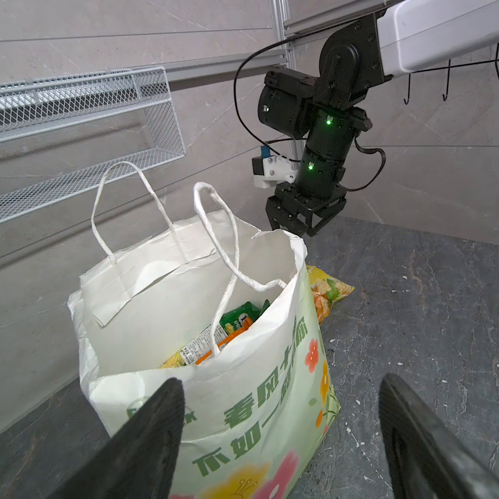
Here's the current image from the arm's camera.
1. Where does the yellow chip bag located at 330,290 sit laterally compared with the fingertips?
9.2 cm to the right or so.
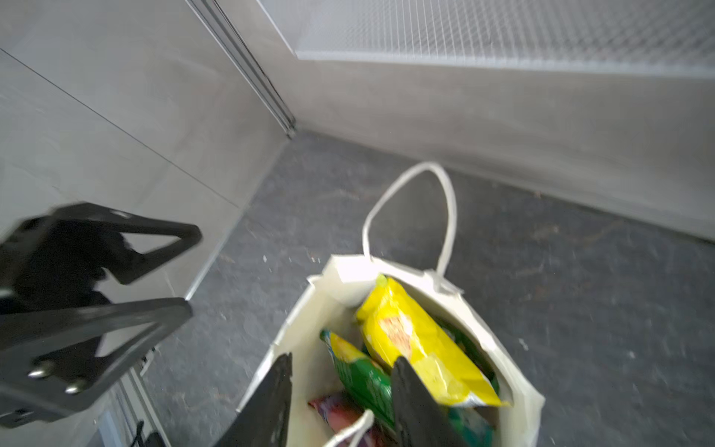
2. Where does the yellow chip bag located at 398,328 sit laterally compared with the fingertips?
5.7 cm to the right or so.
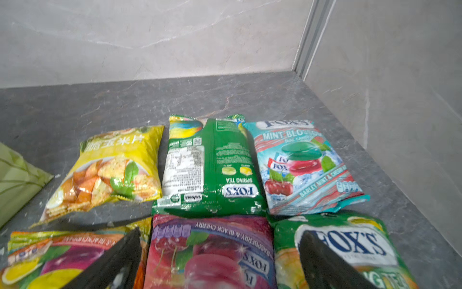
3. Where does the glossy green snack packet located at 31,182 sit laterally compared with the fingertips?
23.7 cm to the left or so.
